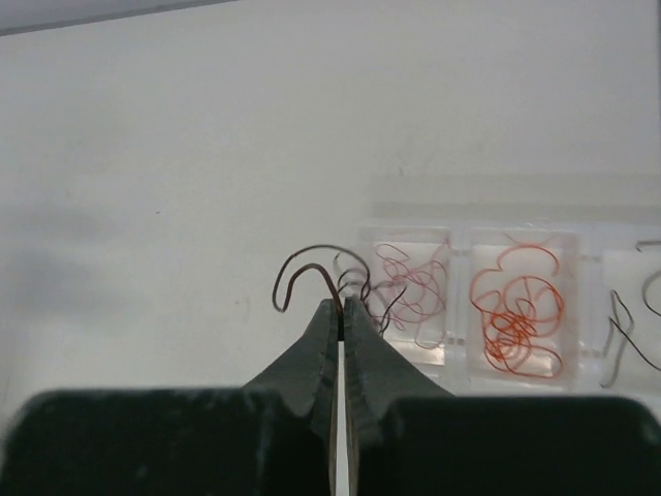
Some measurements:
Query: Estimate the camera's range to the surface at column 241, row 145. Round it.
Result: The surface at column 241, row 145 sits about 26 in away.
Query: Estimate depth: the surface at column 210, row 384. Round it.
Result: Around 23 in.
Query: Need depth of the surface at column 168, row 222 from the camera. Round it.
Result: 26 in from the camera.
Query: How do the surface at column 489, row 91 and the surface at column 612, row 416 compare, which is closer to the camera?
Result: I'd say the surface at column 612, row 416.
